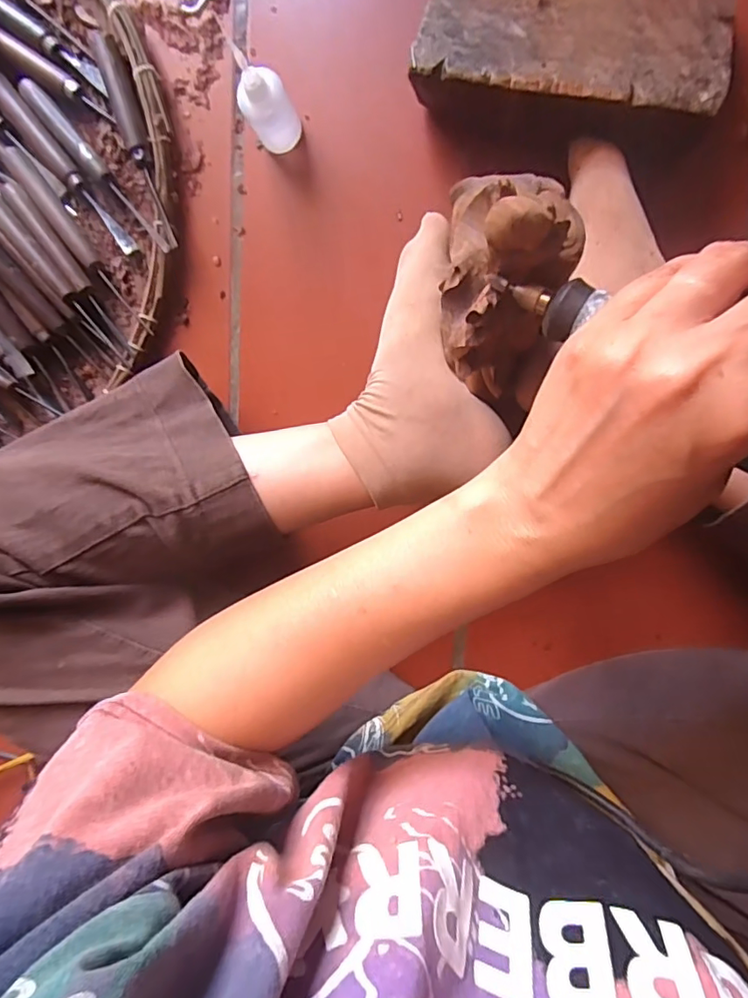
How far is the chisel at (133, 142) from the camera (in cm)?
43.3
